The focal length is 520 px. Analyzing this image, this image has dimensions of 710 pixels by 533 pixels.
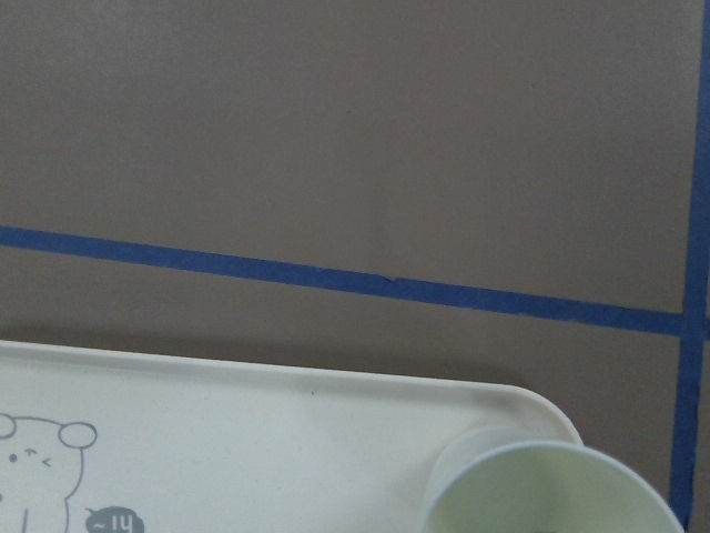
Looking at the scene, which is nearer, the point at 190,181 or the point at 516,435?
the point at 516,435

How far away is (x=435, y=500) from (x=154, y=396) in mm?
148

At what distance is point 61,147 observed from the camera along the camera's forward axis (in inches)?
10.32

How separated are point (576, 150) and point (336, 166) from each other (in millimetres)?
111

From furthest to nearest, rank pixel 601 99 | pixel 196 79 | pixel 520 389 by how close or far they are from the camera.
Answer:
pixel 196 79
pixel 601 99
pixel 520 389

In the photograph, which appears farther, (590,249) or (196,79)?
(196,79)

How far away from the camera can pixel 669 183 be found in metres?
0.230

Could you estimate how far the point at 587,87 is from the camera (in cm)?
23.9

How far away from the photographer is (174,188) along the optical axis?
0.253 m

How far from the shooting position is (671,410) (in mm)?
219

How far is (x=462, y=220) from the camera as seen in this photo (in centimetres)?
23.7

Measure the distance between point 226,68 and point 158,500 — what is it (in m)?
0.208

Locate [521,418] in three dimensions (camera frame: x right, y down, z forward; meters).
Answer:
(0.070, 0.063, 0.217)

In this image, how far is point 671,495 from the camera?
0.704ft

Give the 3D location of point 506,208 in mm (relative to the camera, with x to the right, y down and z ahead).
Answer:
(69, -28, 236)

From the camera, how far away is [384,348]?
234mm

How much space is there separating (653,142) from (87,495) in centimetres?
30.4

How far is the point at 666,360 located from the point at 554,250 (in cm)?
6.6

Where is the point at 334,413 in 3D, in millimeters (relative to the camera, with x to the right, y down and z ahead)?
(-9, 64, 229)

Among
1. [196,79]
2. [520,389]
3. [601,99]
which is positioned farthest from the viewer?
[196,79]

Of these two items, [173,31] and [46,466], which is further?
[173,31]

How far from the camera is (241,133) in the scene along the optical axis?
0.830 feet

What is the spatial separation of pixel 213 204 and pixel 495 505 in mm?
185
